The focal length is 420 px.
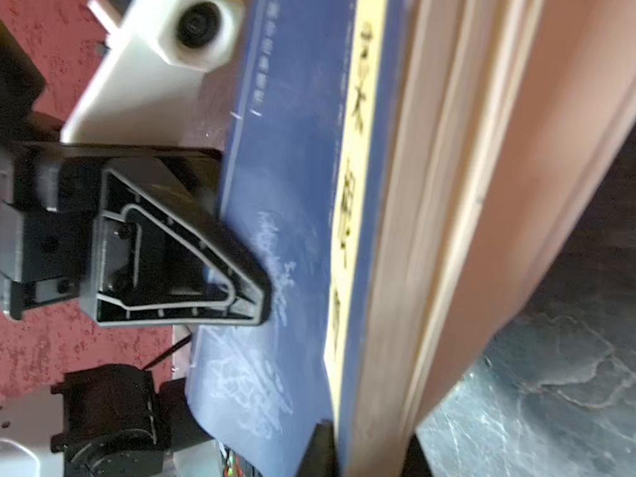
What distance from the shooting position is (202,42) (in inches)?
6.73

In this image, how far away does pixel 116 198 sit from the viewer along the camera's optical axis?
169 mm

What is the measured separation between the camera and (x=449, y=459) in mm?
195

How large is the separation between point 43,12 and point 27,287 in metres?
0.576

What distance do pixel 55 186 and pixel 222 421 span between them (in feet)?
0.340

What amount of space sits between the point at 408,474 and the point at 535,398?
0.100 meters

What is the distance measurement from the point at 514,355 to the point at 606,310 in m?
0.041

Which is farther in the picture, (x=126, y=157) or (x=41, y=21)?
(x=41, y=21)

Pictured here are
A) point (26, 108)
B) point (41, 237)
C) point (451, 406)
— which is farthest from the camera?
point (26, 108)

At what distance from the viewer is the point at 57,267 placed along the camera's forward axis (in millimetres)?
179

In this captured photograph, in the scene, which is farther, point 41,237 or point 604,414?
point 41,237

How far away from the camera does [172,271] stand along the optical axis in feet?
0.622

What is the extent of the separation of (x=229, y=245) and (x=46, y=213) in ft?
0.231

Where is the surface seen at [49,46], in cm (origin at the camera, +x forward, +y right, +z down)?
(60.5, -36.7, -25.1)

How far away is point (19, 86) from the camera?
208mm

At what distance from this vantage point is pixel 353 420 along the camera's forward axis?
0.234 ft

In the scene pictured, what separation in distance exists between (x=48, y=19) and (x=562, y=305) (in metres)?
0.710

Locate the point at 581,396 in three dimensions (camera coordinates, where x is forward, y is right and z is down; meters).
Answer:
(0.138, 0.088, 0.049)

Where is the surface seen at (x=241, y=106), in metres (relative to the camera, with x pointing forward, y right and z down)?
(0.154, -0.027, -0.045)

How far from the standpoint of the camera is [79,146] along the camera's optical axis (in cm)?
17.5

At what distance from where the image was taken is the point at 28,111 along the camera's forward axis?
0.701 ft

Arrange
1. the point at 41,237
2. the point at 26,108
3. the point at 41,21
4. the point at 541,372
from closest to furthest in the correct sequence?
the point at 541,372, the point at 41,237, the point at 26,108, the point at 41,21

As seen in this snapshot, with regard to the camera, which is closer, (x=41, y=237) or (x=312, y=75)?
(x=312, y=75)
